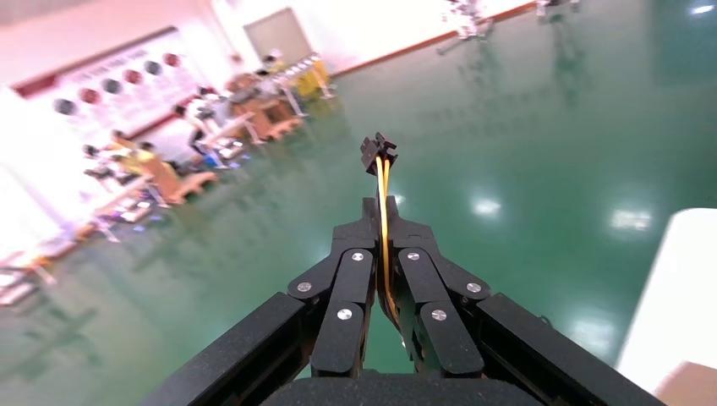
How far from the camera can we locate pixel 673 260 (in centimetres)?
73.8

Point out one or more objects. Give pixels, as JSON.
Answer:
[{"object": "black connector", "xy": [376, 152]}]
